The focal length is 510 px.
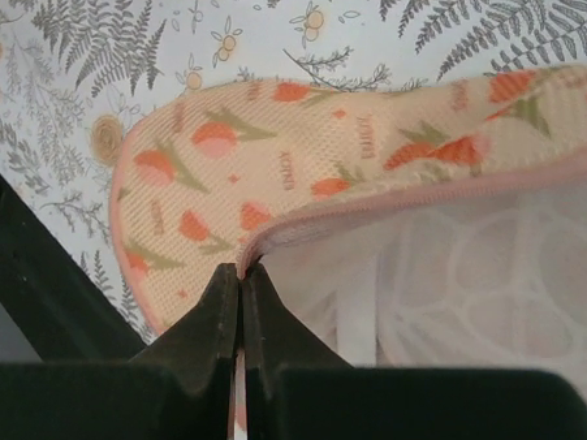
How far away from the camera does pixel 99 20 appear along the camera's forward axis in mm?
371

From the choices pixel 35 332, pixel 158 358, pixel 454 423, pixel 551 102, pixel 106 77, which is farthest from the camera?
pixel 35 332

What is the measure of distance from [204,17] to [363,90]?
0.398ft

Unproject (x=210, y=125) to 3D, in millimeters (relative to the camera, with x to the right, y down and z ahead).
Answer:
(-52, -59, 315)

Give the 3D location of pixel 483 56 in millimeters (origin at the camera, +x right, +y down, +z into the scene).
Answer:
(89, -77, 247)

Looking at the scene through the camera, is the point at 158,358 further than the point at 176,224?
No

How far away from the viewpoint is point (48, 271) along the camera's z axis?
0.450m

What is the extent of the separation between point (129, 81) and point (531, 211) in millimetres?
278

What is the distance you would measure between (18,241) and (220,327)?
1.483 feet

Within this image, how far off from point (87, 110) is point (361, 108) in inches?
9.20

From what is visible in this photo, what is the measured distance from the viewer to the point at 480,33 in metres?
0.246

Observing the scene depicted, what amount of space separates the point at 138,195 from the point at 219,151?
0.066m

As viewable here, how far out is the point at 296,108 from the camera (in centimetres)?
29.1

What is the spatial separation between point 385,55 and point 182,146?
5.33 inches

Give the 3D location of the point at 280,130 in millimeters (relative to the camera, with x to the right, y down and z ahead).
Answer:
(-8, -51, 294)

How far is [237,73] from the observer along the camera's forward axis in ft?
1.038

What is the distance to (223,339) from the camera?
0.089 m

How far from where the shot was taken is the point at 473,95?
24.7cm

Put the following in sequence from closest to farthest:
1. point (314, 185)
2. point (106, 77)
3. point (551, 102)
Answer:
1. point (551, 102)
2. point (314, 185)
3. point (106, 77)

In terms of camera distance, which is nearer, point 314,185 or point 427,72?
point 427,72

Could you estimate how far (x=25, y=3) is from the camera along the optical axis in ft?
1.359

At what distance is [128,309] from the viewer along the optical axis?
401mm

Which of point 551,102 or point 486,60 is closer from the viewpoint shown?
point 551,102
